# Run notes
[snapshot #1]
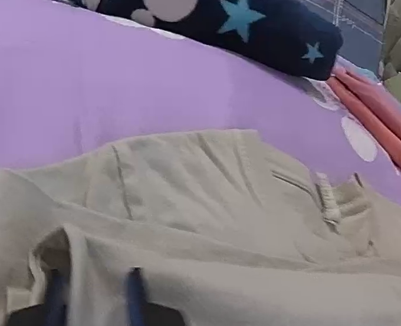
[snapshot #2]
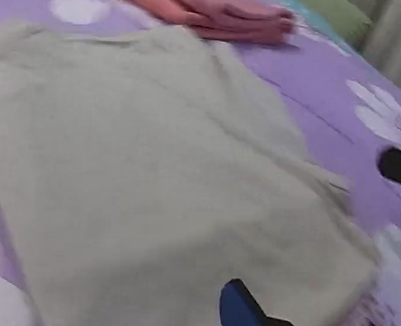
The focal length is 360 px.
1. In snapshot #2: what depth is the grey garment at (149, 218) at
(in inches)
7.1 inches
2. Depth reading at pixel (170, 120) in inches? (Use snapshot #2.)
9.8 inches
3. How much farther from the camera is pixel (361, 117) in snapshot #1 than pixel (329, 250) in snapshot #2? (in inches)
11.7 inches
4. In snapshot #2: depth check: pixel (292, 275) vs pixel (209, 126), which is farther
pixel (209, 126)
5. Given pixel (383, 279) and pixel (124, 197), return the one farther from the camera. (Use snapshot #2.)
pixel (383, 279)
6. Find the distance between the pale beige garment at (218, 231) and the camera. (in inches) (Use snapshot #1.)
7.3 inches
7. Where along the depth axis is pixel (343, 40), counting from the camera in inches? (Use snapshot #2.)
37.6 inches
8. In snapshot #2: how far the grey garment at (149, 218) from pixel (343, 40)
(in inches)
38.3 inches
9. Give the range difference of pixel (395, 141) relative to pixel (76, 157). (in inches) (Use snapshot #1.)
11.9 inches
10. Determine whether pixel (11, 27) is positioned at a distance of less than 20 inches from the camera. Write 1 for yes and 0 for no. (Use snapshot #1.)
1
